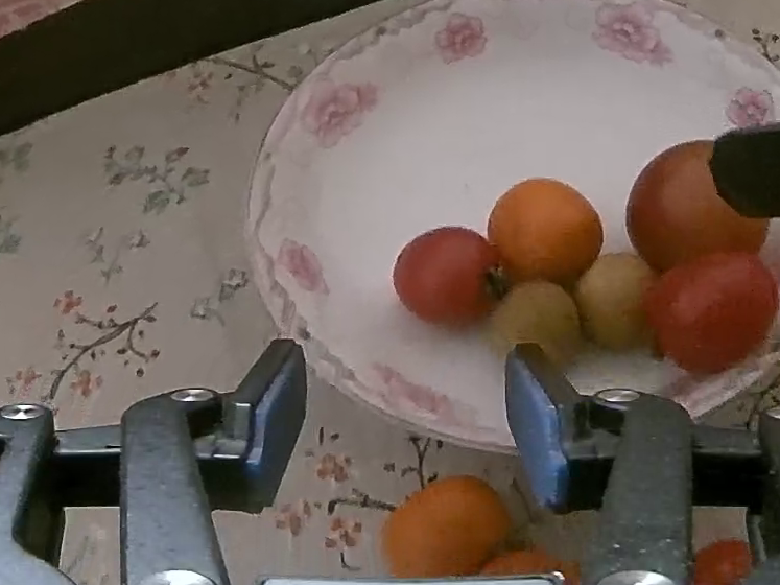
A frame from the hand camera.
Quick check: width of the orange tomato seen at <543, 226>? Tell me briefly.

About 3.4 centimeters, judging by the image.

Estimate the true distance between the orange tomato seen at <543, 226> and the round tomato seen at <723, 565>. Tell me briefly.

Around 10.6 centimeters.

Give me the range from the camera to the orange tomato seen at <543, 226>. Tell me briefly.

Approximately 22.0 centimeters.

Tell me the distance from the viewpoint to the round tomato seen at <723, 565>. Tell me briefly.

The camera is 15.8 centimeters from the round tomato seen at <723, 565>.

